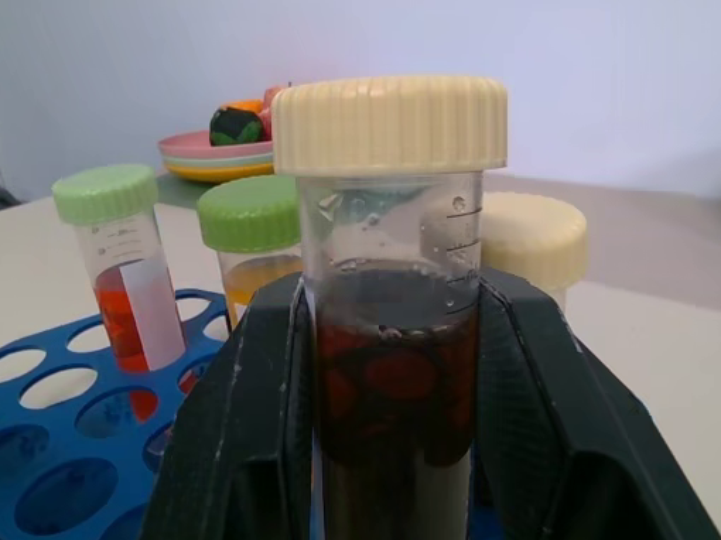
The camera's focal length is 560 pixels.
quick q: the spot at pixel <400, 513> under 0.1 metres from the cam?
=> Yes
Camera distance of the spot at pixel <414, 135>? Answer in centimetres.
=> 6.9 centimetres
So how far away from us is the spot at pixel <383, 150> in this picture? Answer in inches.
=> 2.7 inches
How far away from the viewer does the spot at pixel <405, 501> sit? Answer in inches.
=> 3.3 inches
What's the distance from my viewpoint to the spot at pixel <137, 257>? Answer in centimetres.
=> 20.2 centimetres
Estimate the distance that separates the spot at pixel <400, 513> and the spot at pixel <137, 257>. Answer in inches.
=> 6.0 inches
